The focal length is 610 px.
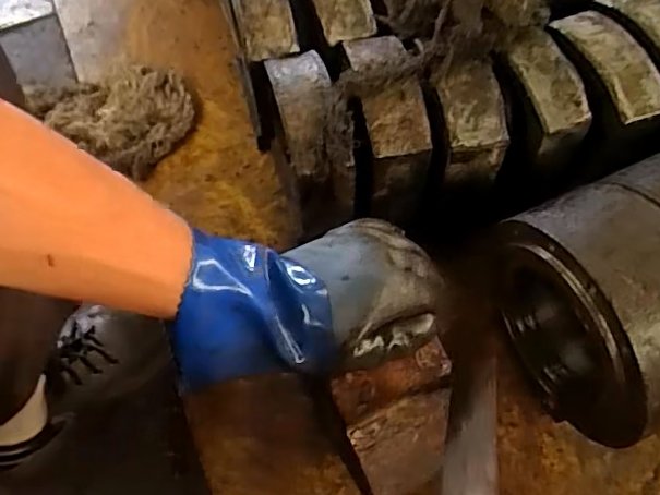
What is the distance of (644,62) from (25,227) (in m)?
0.579

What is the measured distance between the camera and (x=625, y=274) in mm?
452

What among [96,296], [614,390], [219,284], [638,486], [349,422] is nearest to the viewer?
[96,296]

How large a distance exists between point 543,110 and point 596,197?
0.439 feet

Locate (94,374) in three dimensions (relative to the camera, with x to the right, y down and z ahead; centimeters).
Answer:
(-23.3, 12.6, 60.2)

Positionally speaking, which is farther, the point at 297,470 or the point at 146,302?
the point at 297,470

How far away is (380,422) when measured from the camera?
44.4cm

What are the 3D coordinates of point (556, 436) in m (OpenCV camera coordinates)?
(0.232, 0.193, 0.622)

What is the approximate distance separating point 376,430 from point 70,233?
257 millimetres

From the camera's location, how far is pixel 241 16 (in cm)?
66.5

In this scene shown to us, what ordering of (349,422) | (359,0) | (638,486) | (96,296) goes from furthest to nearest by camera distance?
1. (359,0)
2. (638,486)
3. (349,422)
4. (96,296)

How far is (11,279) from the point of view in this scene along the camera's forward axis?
30.9 centimetres

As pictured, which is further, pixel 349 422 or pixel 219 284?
pixel 349 422

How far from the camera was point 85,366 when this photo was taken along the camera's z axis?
599mm

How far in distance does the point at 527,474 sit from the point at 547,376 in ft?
0.353

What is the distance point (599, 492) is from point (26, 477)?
581 mm

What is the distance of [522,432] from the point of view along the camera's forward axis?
0.624 metres

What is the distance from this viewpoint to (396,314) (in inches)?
16.03

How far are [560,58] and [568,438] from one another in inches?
15.18

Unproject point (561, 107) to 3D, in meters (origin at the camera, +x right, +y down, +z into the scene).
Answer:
(0.228, -0.138, 0.599)

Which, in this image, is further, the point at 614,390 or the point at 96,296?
the point at 614,390

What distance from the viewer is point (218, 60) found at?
0.877m

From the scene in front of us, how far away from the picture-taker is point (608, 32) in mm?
616
